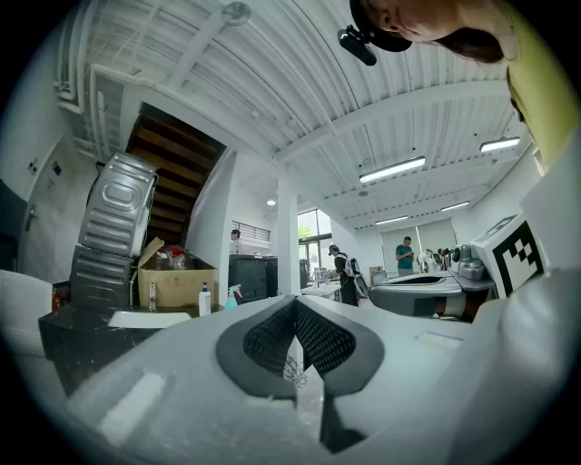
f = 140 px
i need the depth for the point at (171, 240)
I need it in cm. 214 cm
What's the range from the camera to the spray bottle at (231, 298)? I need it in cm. 67 cm
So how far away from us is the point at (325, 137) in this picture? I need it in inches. 60 in
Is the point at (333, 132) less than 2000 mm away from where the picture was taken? Yes
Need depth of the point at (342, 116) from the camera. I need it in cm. 139 cm
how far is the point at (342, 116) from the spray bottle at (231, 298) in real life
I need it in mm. 2185 mm
